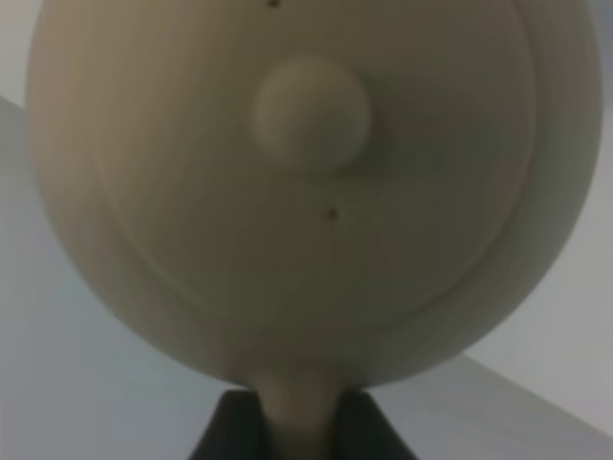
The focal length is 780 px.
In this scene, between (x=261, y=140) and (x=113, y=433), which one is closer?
(x=261, y=140)

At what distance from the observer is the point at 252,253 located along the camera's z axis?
0.09 m

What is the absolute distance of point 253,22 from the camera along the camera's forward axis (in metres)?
0.09

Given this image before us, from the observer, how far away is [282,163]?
0.09 metres

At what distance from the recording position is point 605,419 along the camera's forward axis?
0.33 metres

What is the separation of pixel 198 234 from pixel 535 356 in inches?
9.98

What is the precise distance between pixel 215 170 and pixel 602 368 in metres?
0.26

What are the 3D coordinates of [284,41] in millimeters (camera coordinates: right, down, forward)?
(-3, -22, 89)

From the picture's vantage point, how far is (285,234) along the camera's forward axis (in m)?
0.09

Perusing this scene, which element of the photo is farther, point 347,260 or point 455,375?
point 455,375

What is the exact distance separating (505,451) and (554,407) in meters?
0.04

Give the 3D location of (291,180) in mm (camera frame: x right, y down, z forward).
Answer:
(-2, -6, 92)

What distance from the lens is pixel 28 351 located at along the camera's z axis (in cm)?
31.8

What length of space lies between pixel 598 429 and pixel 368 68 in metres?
0.29

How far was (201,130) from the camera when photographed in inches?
3.56

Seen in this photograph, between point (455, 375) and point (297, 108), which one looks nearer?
point (297, 108)

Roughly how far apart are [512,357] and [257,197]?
0.840 ft

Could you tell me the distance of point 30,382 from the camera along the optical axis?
31.9cm

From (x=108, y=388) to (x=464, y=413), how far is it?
0.15 metres

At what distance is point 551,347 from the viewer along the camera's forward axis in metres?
0.31

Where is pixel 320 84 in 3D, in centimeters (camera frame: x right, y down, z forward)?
(0.2, -1.7, 8.9)
